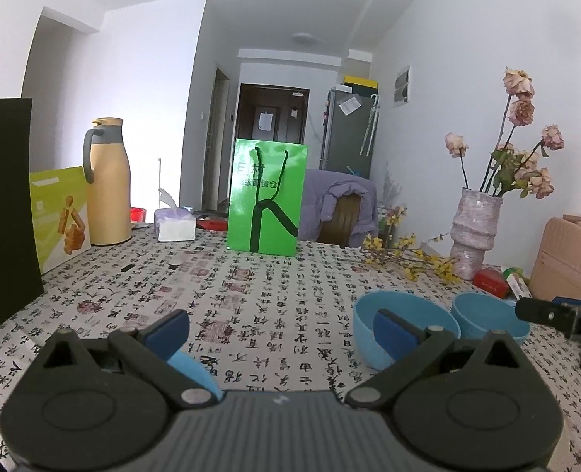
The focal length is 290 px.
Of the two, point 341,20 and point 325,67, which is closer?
point 341,20

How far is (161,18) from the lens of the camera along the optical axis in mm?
2364

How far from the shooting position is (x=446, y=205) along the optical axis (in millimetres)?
1566

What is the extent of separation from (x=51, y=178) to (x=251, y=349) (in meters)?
0.533

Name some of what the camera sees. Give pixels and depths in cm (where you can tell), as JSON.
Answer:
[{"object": "black paper bag", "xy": [3, 214]}, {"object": "tissue box", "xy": [174, 224], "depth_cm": 73.4}]

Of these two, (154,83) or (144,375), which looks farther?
(154,83)

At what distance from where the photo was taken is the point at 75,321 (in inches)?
13.43

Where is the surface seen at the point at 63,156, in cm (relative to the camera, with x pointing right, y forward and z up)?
(-293.7, 279.6, 105.6)

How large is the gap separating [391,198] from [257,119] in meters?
3.391

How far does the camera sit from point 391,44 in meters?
2.632

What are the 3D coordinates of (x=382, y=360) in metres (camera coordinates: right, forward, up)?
(0.113, 0.316, -0.151)

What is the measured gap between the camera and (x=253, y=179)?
706 mm

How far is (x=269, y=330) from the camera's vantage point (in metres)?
0.428

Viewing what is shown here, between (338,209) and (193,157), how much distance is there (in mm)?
2427

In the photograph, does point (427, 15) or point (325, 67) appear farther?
point (325, 67)

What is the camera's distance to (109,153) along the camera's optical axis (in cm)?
60.0

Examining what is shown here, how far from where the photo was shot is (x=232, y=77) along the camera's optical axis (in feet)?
13.848

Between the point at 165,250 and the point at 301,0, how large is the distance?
10.955 ft
